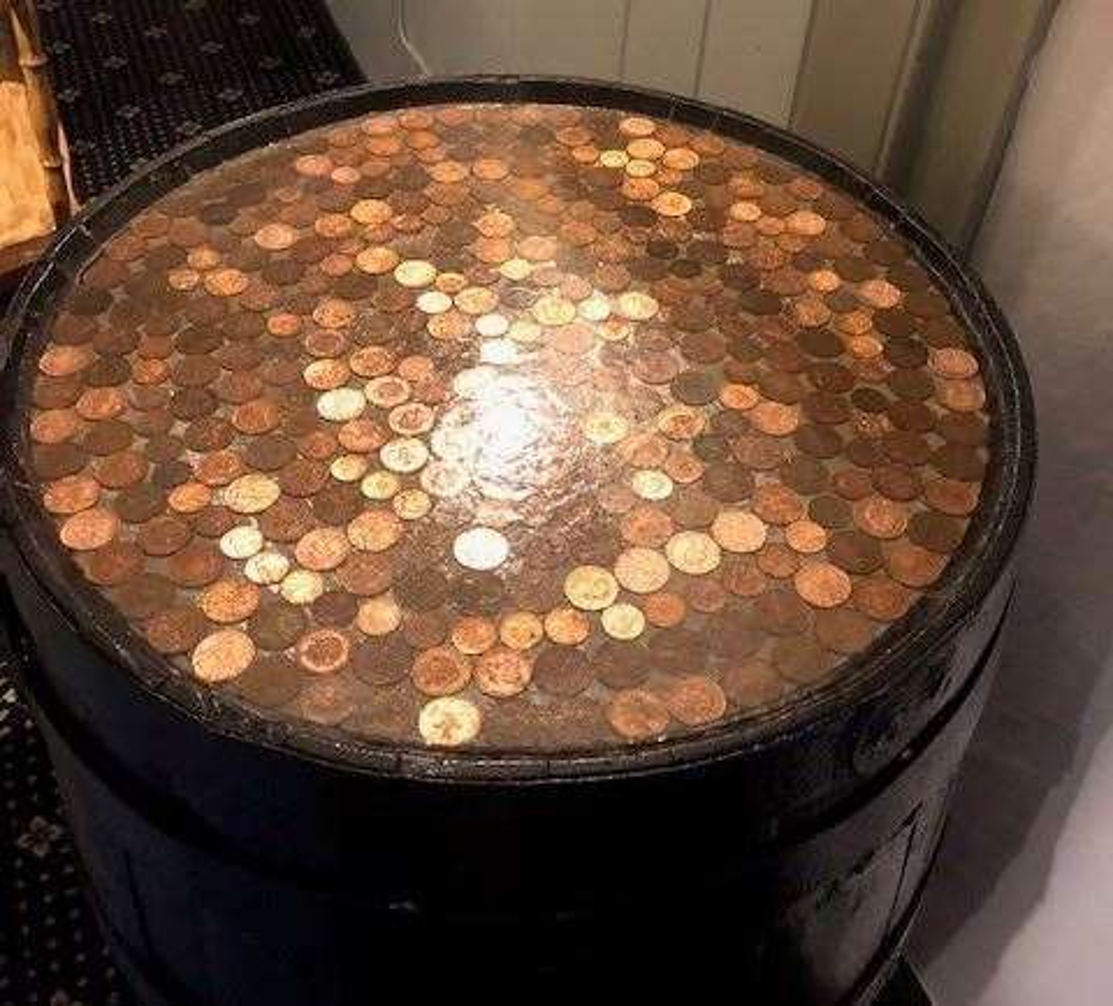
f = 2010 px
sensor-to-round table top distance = 0.978 metres.
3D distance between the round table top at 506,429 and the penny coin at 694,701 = 0.185 metres.
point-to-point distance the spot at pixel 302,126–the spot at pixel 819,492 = 0.394 metres.
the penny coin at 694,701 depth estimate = 0.866 metres.
